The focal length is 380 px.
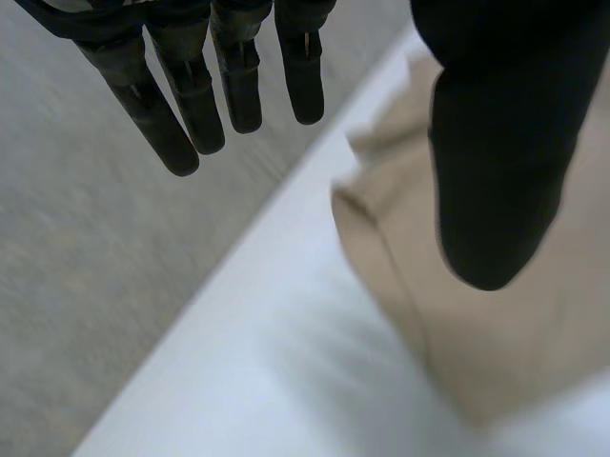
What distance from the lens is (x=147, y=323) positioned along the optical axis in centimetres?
57.5

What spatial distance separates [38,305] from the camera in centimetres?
49.8

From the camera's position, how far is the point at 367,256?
1.066ft

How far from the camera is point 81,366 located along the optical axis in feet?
1.777

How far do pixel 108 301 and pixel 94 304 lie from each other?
17 millimetres

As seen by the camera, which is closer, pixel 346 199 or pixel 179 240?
pixel 346 199

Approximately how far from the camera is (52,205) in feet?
1.586

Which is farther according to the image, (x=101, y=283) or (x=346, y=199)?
(x=101, y=283)

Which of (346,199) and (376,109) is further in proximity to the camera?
(376,109)

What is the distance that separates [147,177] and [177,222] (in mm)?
79

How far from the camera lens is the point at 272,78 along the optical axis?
0.593 meters

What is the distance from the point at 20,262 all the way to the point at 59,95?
0.718ft

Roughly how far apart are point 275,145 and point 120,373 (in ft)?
1.426

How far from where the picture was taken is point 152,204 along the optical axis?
544 mm

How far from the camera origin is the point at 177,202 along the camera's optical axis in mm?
562

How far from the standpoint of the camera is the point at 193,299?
597mm

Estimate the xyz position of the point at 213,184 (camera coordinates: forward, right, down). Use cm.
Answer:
(58.2, -14.3, -7.4)

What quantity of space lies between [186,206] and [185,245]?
0.201 feet

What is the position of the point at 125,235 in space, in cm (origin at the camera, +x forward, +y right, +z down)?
(53.5, -25.9, 0.6)

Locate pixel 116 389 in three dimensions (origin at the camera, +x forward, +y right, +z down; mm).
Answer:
(573, -292, 245)

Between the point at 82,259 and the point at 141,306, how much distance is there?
4.29 inches
